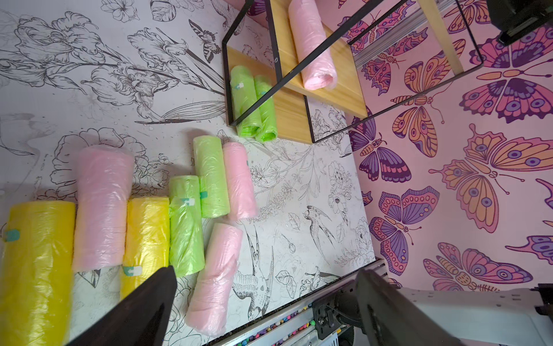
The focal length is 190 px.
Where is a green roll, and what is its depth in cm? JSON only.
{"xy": [208, 149], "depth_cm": 33.7}
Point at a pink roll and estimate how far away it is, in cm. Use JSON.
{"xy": [104, 163], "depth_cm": 24.0}
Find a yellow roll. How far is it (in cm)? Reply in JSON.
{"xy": [147, 242], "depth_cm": 24.7}
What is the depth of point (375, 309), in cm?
8.1
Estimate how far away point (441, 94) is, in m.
0.604
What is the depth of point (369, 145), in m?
0.770
